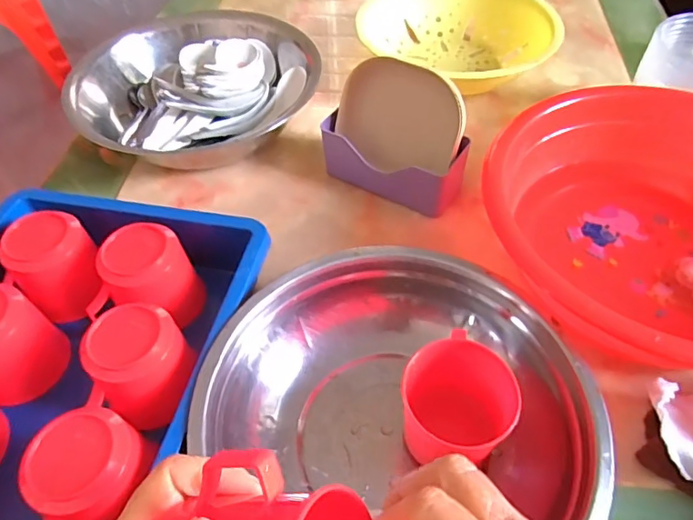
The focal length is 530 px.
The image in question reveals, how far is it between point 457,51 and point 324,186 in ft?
1.054

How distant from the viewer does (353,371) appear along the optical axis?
42.7 cm

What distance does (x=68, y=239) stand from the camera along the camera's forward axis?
433 millimetres

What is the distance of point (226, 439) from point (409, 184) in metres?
0.300

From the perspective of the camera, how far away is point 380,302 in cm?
43.4

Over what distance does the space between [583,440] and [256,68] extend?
506 mm

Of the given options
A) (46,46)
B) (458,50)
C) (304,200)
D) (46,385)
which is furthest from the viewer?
(46,46)

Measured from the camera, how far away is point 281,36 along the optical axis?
61.9 cm

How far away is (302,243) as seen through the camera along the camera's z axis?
530mm

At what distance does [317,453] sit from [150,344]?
0.146 meters

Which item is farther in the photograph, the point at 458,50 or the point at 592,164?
the point at 458,50

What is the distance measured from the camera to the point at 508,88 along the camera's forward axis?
681 millimetres

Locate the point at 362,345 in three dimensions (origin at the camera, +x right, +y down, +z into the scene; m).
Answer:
(0.013, 0.071, 0.432)

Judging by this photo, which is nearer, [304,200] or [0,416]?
[0,416]

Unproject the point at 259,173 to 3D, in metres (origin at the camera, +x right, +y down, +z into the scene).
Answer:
(-0.097, -0.097, 0.590)

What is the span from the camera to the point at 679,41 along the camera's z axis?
541 millimetres

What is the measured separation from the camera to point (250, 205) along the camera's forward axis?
55.8cm

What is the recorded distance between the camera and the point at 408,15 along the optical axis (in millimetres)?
757

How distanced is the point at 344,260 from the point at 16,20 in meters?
1.387

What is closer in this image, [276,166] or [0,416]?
[0,416]

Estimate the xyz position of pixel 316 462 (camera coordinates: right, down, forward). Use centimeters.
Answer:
(-2.2, 14.9, 38.8)

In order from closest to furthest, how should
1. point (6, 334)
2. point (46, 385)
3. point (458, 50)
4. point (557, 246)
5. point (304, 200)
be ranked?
point (6, 334)
point (46, 385)
point (557, 246)
point (304, 200)
point (458, 50)

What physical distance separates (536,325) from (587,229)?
0.174 metres
